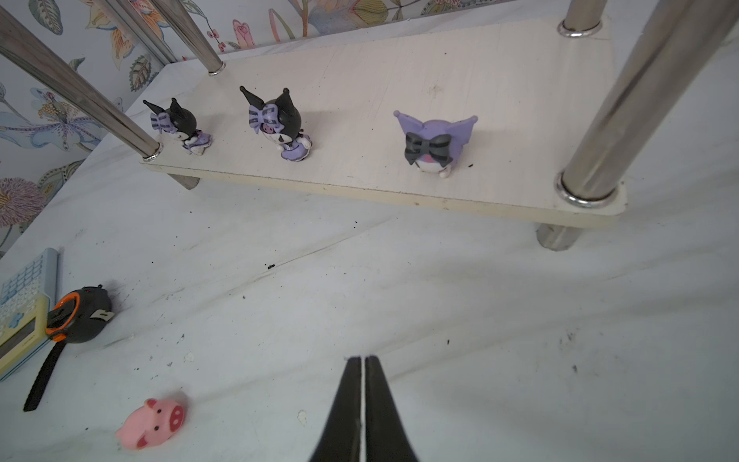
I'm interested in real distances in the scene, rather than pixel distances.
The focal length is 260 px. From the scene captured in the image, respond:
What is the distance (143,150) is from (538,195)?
431 mm

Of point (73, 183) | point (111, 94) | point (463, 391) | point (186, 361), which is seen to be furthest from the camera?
point (111, 94)

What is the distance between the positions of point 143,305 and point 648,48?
0.456 meters

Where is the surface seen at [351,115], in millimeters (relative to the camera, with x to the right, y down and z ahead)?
(-18, -108, 258)

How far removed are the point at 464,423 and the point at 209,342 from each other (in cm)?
24.1

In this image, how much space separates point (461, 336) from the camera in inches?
8.27

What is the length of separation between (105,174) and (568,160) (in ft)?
2.311

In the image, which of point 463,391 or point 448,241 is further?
point 448,241

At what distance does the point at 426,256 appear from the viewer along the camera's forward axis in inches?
9.62

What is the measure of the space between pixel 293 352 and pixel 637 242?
0.940 feet

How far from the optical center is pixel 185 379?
0.837 feet

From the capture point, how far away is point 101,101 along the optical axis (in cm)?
27.5

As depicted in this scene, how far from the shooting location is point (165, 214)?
1.232ft

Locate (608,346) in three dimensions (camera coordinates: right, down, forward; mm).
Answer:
(159, 71, 185)

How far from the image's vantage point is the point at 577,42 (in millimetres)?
219

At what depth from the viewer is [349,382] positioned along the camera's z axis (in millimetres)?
80

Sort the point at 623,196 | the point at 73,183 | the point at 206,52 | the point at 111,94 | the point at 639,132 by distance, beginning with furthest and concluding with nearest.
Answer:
the point at 111,94 → the point at 73,183 → the point at 206,52 → the point at 623,196 → the point at 639,132

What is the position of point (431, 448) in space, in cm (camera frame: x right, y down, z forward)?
(4.2, 13.7, 18.6)

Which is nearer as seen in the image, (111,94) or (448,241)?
(448,241)

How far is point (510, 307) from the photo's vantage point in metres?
0.210

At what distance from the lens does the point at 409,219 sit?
26.5cm

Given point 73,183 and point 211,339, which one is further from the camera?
point 73,183

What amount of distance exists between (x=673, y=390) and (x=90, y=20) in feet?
3.387
